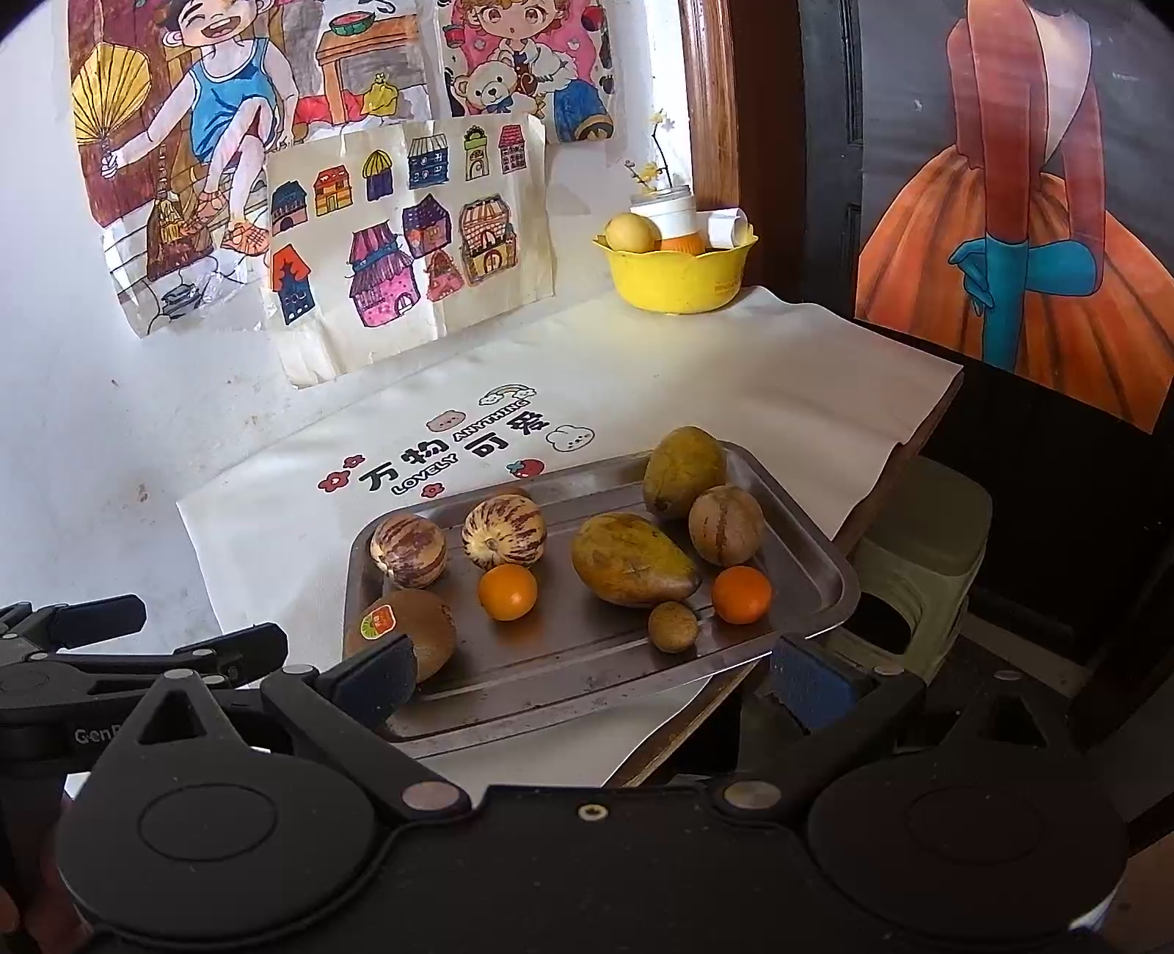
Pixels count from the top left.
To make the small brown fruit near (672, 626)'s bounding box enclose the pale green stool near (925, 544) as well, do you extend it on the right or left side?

right

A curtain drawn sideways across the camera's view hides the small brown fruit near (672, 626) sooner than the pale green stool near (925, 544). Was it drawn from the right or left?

left

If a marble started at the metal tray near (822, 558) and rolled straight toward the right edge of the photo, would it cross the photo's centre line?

no

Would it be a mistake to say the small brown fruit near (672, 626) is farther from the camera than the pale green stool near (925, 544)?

yes

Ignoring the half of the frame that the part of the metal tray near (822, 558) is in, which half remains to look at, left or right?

left

